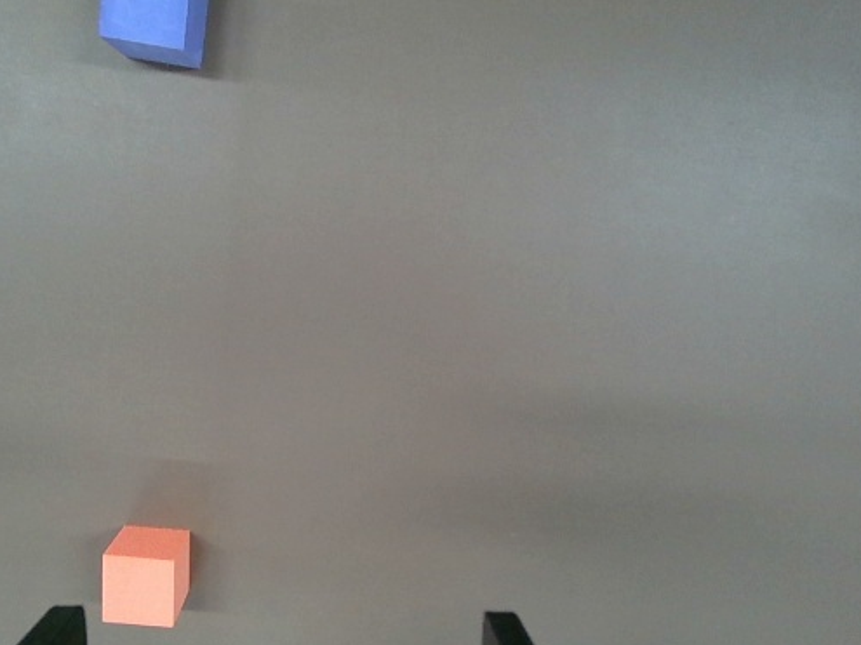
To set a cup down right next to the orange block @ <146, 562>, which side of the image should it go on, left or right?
left
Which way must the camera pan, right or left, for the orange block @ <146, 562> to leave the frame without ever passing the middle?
right
